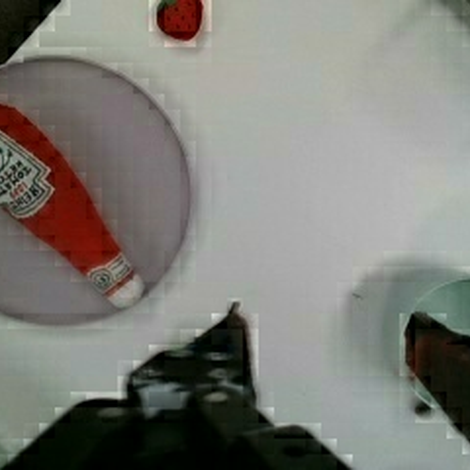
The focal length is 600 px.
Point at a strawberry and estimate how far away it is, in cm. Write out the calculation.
Position in the image: (177, 26)
Opposite edges: (157, 20), (200, 20)
Size in pixels = 200 - 157 = 43 px
True size ≈ 4.2 cm
Depth = focal length × true size / size in pixels = 600 × 4.2 / 43 = 58.6 cm
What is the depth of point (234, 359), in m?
0.13
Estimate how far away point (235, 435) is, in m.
0.09
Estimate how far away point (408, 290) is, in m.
0.60
